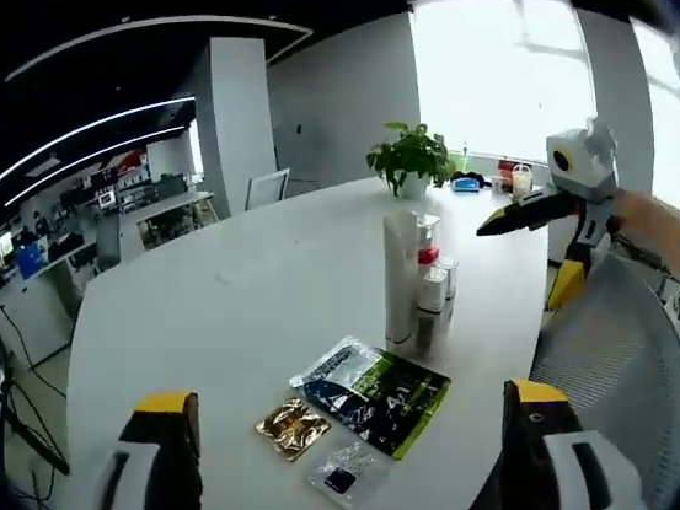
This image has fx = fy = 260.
**What's the camera's distance to the spot at <337, 365>?**
30.6 centimeters

**Tell me how far into the scene the bench at pixel <230, 306> sits, measured from the camera.**
45.4 centimeters

**how far is the bench at pixel <230, 306> from the spot at <343, 175> in real life**
284.3 centimeters

**What is the depth value of the spot at <303, 80>?**
287.6 centimeters

